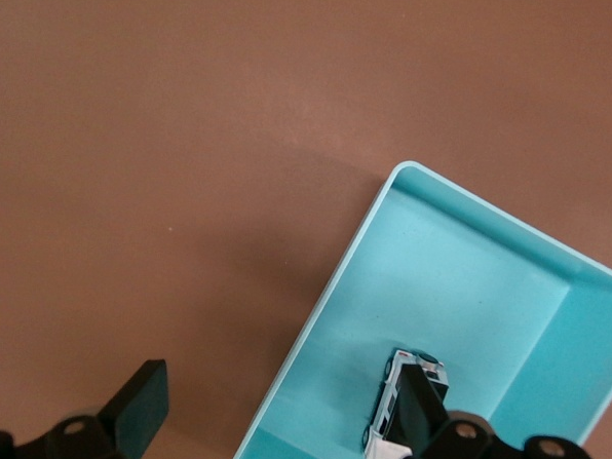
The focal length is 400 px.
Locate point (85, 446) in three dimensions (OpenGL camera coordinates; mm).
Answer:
(-56, -55, -101)

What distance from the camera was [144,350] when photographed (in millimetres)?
426

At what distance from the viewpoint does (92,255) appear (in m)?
0.419

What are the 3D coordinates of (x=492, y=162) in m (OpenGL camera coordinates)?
(0.187, 0.067, -0.392)

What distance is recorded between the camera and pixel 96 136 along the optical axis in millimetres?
408

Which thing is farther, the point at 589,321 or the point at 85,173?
the point at 85,173

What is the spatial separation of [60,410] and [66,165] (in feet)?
0.872

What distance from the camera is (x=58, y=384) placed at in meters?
0.434

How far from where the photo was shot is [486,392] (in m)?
0.409

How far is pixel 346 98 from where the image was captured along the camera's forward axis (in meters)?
0.393

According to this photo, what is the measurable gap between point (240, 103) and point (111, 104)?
0.132 meters

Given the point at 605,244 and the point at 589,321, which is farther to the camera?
the point at 605,244

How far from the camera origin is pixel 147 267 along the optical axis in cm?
41.8

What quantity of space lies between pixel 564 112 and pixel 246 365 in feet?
1.354

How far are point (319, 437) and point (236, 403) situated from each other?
96mm

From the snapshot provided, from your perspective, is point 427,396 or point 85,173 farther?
point 85,173

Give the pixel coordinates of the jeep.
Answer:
(386, 451)

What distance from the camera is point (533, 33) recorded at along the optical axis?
380 millimetres
